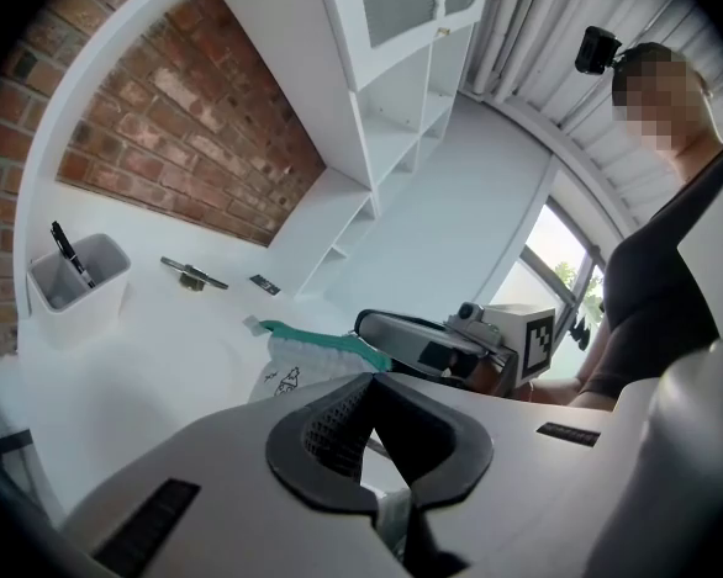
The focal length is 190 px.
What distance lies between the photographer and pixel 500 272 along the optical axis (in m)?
1.002

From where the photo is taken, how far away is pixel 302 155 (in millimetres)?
638

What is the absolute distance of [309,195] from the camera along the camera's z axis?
2.246ft

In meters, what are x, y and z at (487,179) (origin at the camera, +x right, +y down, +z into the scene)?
(0.833, -0.725, 0.975)

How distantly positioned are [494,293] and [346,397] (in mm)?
1246

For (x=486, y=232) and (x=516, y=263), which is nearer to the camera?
(x=486, y=232)

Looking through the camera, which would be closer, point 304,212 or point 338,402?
point 338,402

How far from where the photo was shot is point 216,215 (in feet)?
1.663

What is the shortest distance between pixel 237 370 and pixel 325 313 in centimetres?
52.3

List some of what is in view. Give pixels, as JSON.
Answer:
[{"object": "pouch", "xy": [300, 365]}]

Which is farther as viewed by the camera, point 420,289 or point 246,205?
point 420,289

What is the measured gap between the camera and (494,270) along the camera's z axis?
1.005 metres

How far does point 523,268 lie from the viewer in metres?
1.240

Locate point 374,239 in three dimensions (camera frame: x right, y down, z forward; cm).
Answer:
(7.2, -27.8, 102.7)

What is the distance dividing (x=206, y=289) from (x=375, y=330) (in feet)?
1.432

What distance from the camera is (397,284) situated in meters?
1.042

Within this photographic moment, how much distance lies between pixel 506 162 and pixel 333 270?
1421mm

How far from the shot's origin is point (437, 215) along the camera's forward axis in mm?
1006
